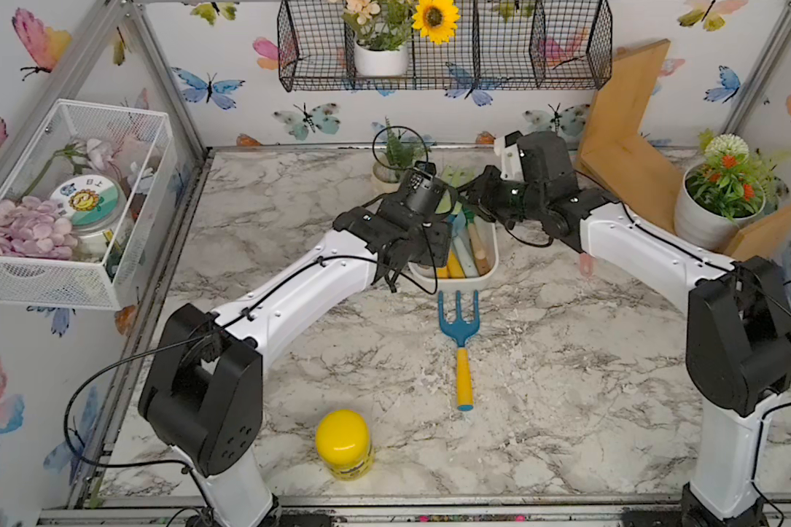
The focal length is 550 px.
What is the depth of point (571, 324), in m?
0.968
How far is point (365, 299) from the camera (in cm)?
99.9
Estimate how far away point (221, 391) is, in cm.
44.9
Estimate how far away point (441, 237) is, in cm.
78.8
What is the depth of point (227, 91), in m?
1.152
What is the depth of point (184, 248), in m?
1.072
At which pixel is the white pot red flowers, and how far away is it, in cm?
(730, 186), 84.1 cm
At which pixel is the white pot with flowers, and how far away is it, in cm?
(380, 14), 87.5 cm
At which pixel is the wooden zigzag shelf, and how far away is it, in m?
(643, 176), 1.089 m
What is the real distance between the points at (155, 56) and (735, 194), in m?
1.047
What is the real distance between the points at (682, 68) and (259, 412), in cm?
101.6
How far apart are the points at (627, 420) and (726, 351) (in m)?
0.416
